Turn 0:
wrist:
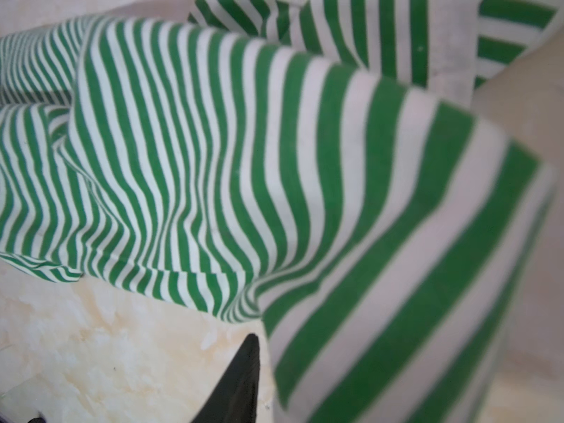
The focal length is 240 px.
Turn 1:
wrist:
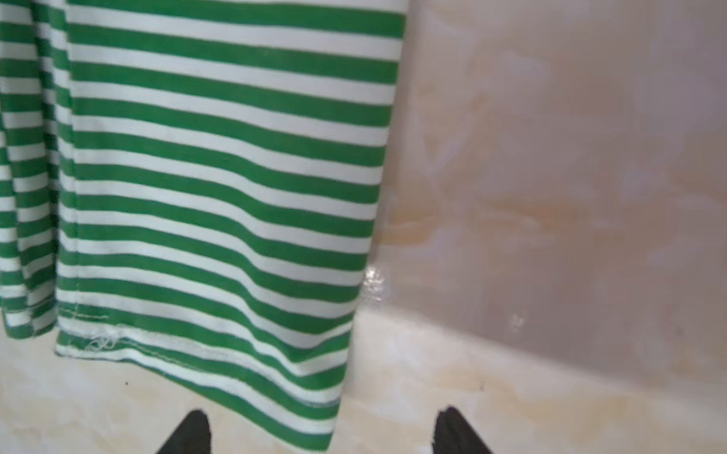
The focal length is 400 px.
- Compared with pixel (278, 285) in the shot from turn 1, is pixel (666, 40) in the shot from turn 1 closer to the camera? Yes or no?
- yes
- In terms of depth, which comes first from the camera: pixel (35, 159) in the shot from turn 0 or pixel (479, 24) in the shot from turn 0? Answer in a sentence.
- Weighing pixel (35, 159) in the shot from turn 0 against pixel (479, 24) in the shot from turn 0 for camera distance, the nearer is pixel (479, 24) in the shot from turn 0.
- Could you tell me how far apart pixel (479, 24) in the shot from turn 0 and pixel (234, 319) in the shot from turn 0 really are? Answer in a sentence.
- From pixel (479, 24) in the shot from turn 0 to pixel (234, 319) in the shot from turn 0 it is 6.2 inches.
